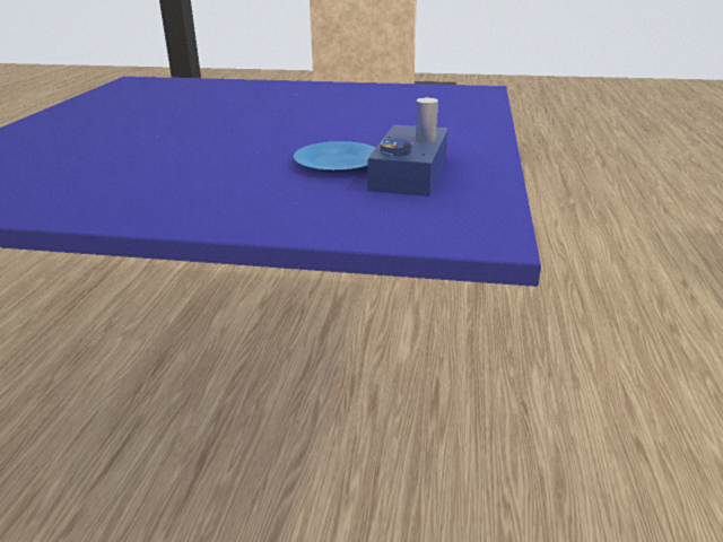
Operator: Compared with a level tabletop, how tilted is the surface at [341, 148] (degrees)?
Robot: 18
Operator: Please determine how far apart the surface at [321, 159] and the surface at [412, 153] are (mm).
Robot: 182
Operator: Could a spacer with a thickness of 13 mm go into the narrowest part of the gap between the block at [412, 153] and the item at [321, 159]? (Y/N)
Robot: N
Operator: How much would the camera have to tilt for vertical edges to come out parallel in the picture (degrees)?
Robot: 29
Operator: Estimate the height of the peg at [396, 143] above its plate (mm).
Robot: 12
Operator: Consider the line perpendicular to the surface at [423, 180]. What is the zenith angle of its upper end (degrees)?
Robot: 90
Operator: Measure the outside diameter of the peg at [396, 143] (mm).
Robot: 45
